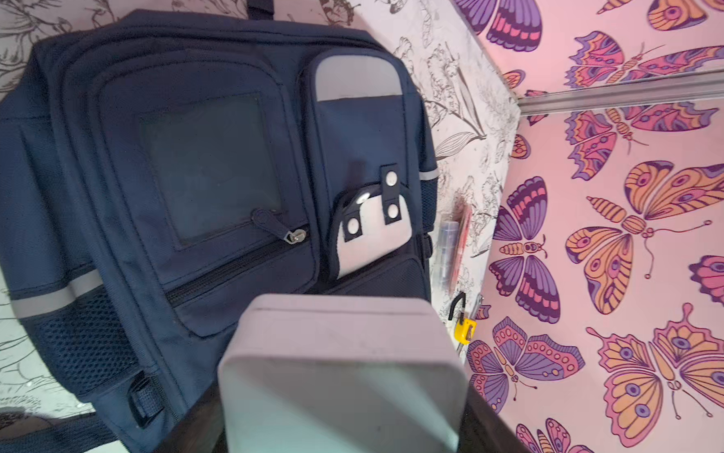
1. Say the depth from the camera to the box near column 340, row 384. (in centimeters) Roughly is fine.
About 7 cm
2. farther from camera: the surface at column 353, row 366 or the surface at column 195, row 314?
The surface at column 195, row 314
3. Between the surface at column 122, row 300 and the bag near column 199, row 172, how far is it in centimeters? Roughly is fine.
About 9 cm
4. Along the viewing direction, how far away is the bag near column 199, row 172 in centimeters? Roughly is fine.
About 17 cm
